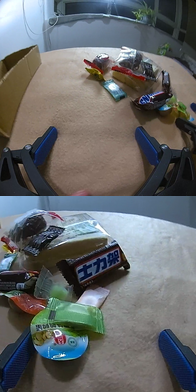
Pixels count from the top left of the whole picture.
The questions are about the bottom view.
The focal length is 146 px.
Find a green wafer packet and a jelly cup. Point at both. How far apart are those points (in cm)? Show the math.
Green wafer packet: at (73, 316), depth ≈ 10.3 cm
Jelly cup: at (59, 342), depth ≈ 8.6 cm
Offset across the image ≈ 1.6 cm
Depth offset = 10.3 − 8.6 = 1.7 cm
Straight-line distance = √(offset across the image² + depth offset²) = √(1.6² + 1.7²) = 2.3 cm
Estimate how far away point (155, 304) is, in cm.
13.1
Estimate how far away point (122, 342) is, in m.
0.105
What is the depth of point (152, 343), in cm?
10.3
